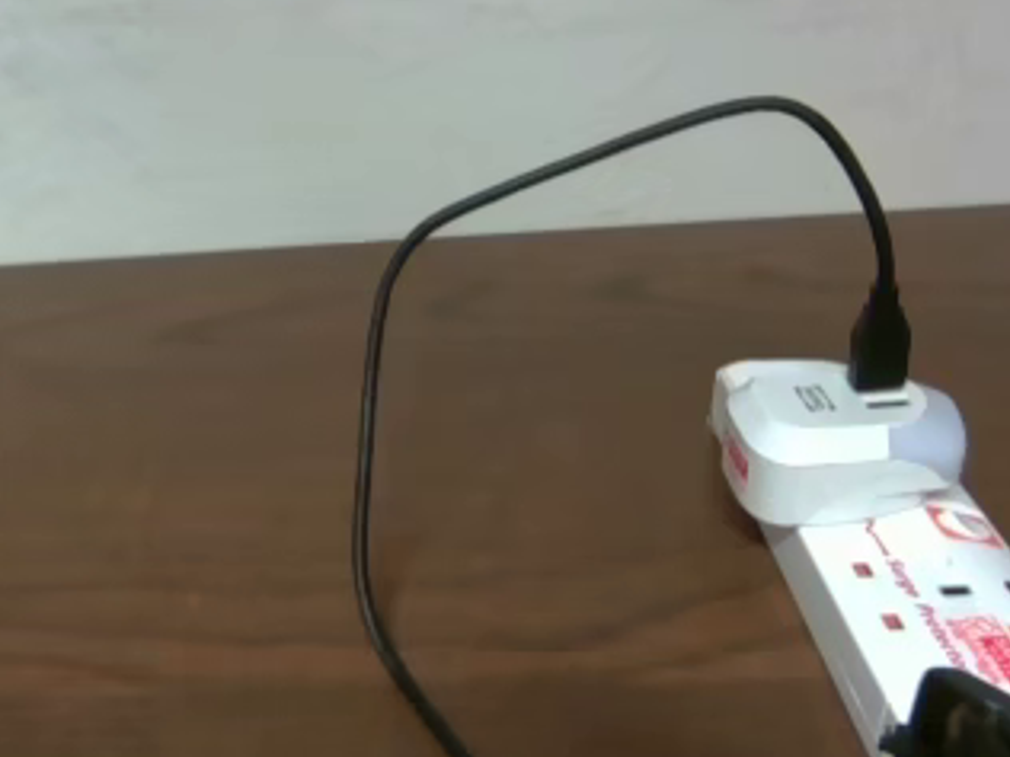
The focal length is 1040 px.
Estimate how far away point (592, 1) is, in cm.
53.6
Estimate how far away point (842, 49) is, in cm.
54.4
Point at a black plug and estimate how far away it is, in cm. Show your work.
Position in the image: (880, 346)
Edge pixels: (878, 285), (878, 388)
Size in pixels = 388 - 285 = 103 px
True size ≈ 3.2 cm
Depth = focal length * true size / size in pixels = 1040 * 3.2 / 103 = 32.3 cm
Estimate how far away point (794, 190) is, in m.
0.60
